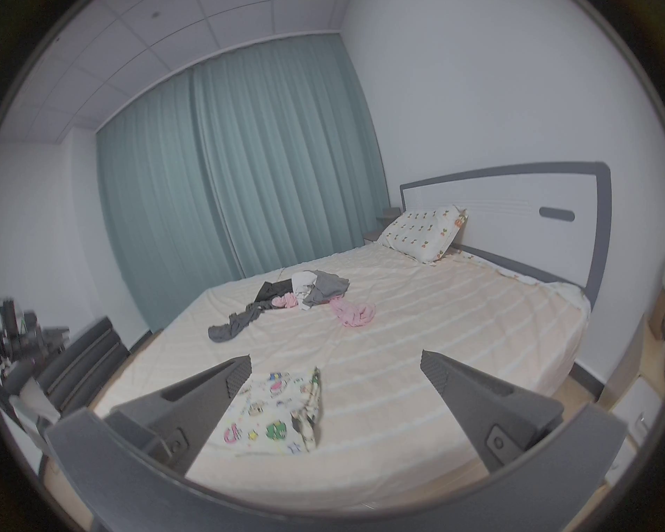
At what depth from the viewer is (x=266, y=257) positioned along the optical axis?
1.760 m

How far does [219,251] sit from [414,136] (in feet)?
6.564

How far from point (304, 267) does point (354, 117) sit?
159.2cm

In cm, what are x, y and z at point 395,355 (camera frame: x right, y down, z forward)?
(16.8, 24.0, 44.0)

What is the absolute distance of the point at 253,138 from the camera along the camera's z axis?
141.6 cm

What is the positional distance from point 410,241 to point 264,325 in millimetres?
942

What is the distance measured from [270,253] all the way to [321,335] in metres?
1.354

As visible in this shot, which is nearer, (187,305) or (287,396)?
(287,396)

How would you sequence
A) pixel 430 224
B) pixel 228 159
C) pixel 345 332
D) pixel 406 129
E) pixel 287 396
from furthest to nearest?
1. pixel 228 159
2. pixel 406 129
3. pixel 430 224
4. pixel 345 332
5. pixel 287 396

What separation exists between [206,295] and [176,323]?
0.421 m

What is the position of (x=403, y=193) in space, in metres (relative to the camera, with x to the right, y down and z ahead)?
(0.625, -0.637, 1.469)

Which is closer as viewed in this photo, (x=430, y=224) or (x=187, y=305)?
(x=430, y=224)

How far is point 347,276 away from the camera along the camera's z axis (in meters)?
1.010

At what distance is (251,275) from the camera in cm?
176.9

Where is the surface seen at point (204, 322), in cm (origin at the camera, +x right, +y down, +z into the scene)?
(-71.5, 31.8, 85.8)

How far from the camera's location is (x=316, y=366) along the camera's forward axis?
1.529ft

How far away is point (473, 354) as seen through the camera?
1.165ft

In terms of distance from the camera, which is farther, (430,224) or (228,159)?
(228,159)

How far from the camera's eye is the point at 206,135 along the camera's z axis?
1.275 meters

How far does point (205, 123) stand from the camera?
1.235m

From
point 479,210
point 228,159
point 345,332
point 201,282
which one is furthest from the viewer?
point 201,282

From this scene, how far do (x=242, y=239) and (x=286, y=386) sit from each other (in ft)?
5.225

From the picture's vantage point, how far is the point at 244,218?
161.9 centimetres
